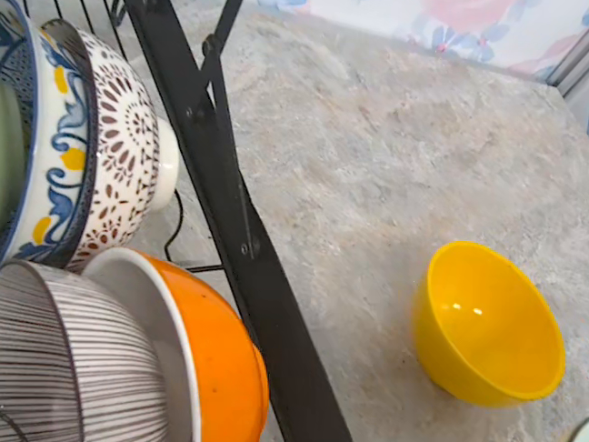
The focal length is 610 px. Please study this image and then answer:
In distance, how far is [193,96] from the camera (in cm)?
36.0

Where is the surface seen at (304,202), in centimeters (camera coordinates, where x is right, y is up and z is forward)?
(0.7, 1.1, 44.0)

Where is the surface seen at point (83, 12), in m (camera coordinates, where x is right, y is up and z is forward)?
(-0.146, 0.134, 0.445)

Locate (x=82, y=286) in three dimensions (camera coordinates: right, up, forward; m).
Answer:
(-0.072, -0.022, 0.210)

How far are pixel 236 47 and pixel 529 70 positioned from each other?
1.451 feet

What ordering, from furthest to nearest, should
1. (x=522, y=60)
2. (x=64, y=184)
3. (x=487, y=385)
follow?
(x=522, y=60), (x=487, y=385), (x=64, y=184)

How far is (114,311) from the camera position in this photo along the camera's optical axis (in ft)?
0.691

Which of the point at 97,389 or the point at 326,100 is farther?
the point at 326,100

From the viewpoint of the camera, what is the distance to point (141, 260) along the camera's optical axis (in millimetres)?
224

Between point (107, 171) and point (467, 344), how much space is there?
0.904 feet

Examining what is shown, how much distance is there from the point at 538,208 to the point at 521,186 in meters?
0.026

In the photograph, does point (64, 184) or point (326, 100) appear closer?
point (64, 184)

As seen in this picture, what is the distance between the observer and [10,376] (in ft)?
0.853

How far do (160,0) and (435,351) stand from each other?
0.270 metres

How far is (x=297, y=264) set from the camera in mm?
403

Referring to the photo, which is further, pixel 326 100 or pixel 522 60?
pixel 522 60

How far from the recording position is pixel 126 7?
1.471 ft

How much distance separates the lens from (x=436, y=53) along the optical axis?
670mm

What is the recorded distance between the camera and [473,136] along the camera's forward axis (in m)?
0.602

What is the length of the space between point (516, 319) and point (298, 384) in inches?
7.72

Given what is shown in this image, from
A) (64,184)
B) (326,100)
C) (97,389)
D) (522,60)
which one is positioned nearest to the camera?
(97,389)

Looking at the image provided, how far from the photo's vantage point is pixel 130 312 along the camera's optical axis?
0.229 meters

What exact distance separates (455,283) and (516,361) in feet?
0.209
